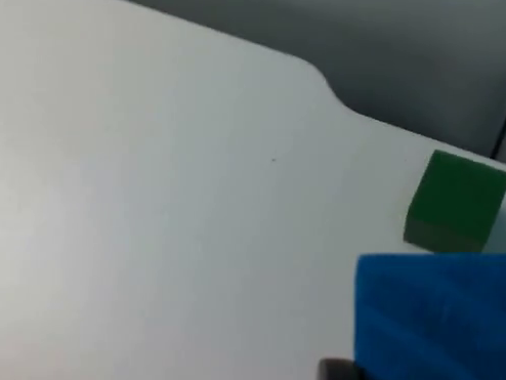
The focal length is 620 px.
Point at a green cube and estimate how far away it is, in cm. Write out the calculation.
Pixel: (459, 196)
Edges: (416, 191), (494, 221)
Size in the image = √((494 - 416)² + (221 - 191)²) = 84 px
Real size ≈ 4.9 cm
Depth = focal length × real size / size in the image = 620 × 4.9 / 84 = 36.2 cm
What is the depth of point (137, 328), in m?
0.44
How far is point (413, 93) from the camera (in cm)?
54.3
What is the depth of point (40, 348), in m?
0.44
